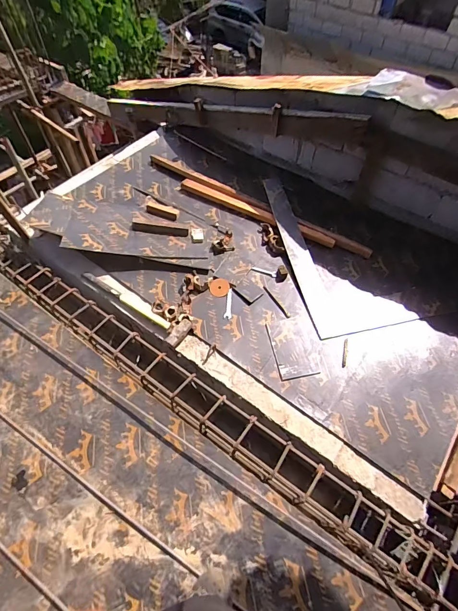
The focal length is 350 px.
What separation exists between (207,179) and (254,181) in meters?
0.343

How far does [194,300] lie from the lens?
1.761 m

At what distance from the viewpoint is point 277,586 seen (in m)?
1.132

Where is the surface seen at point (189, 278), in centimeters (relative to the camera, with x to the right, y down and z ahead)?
(-20.4, -14.2, 181.4)

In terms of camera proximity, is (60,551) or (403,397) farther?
(403,397)

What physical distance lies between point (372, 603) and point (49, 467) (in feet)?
3.958

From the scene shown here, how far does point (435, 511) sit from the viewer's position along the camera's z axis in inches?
52.38

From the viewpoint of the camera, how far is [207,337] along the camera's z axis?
1660mm

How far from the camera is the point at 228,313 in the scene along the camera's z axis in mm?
1729

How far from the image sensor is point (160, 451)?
4.466ft

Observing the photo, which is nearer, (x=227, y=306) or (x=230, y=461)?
(x=230, y=461)

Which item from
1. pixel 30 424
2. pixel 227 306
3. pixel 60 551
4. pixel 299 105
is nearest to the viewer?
pixel 60 551

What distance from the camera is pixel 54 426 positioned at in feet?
4.640

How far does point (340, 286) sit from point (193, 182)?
1.155 meters

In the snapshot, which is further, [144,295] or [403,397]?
[144,295]

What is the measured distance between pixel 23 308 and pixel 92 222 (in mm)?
576

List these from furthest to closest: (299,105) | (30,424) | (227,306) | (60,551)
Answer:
(299,105), (227,306), (30,424), (60,551)

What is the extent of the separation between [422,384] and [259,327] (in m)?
0.757

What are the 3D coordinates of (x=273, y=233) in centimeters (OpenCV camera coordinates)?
(25.6, -41.6, 200.2)

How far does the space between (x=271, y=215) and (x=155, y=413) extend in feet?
4.177

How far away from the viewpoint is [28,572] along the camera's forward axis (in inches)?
45.26

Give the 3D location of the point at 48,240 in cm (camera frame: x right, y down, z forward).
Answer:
(-95.9, -34.3, 184.4)

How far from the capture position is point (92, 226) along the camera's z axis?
6.217 ft
